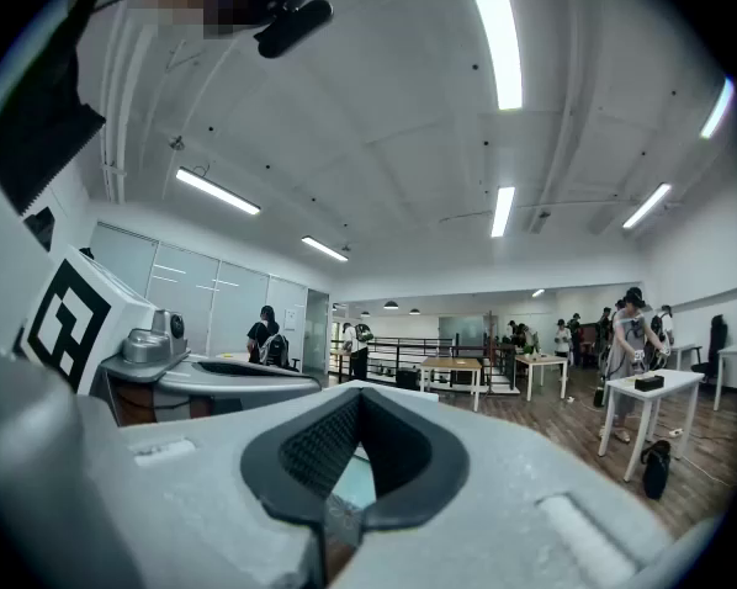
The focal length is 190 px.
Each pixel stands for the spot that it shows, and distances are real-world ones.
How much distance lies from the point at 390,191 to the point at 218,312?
3.557m

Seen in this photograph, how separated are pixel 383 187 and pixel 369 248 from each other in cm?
204.5

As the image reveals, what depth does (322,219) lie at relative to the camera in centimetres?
361.0

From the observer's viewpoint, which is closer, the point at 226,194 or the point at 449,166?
the point at 226,194

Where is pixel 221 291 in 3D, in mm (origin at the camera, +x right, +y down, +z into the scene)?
(-2542, -51, 2693)

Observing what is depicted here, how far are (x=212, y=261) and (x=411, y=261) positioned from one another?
13.179 ft

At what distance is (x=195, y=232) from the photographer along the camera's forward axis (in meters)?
2.327

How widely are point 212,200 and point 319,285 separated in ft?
9.855

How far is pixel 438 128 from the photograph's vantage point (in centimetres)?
172.4

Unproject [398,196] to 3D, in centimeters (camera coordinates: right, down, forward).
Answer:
(53.1, -169.5, 298.4)

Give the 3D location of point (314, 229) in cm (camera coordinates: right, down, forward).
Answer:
(-119.6, -145.5, 393.8)

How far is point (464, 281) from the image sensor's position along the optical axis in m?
3.635

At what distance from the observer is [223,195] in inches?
70.10

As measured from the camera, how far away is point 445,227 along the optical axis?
12.167 feet

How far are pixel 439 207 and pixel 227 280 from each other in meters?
4.053

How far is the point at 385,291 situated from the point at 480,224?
2.581 metres

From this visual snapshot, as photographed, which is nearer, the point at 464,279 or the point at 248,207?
the point at 248,207

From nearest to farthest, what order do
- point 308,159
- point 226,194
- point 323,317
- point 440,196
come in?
point 226,194 < point 308,159 < point 440,196 < point 323,317

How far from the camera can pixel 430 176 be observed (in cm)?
249.8

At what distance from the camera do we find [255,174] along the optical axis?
2363mm

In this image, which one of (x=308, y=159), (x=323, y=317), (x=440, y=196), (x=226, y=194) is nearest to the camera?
(x=226, y=194)

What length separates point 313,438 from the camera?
6.6 cm

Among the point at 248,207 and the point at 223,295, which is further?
the point at 223,295
